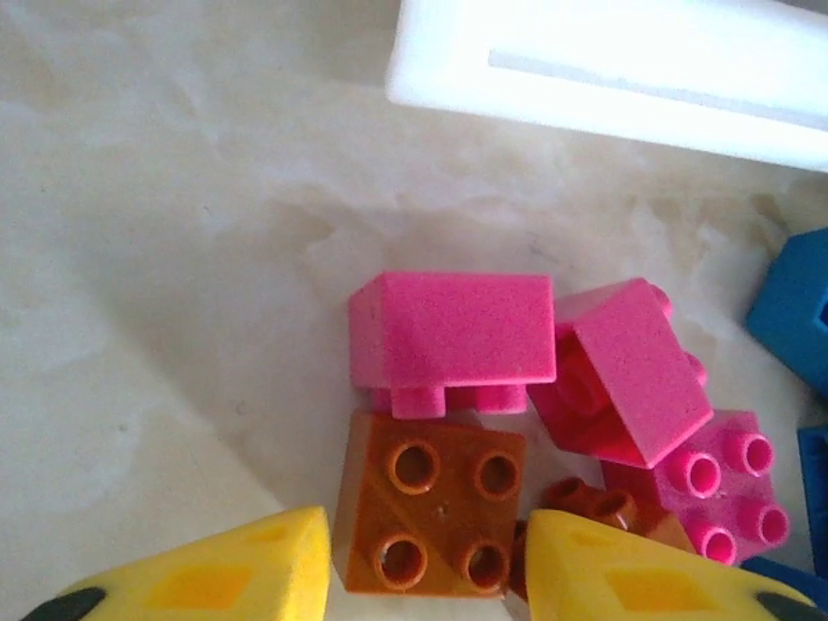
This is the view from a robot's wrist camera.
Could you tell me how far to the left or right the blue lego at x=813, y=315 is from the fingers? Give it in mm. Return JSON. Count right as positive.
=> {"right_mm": 92}
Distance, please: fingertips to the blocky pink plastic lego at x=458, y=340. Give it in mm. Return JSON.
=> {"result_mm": 34}
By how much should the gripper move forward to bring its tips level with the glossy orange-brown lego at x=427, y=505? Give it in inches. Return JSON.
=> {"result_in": 0.2}
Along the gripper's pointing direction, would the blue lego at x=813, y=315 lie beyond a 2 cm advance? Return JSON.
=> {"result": true}
